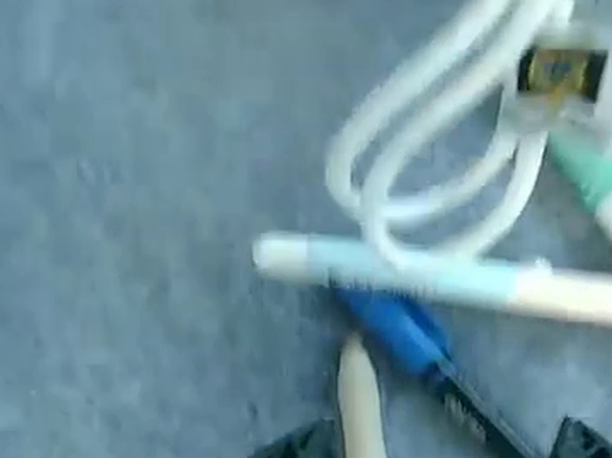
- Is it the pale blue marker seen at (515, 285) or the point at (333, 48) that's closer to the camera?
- the pale blue marker seen at (515, 285)
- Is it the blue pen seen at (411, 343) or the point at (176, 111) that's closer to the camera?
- the blue pen seen at (411, 343)
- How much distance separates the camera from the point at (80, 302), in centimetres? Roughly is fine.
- 24 cm
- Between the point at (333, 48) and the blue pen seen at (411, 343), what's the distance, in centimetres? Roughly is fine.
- 12 cm
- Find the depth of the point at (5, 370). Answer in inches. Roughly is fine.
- 9 in
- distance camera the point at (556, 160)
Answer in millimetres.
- 248 mm
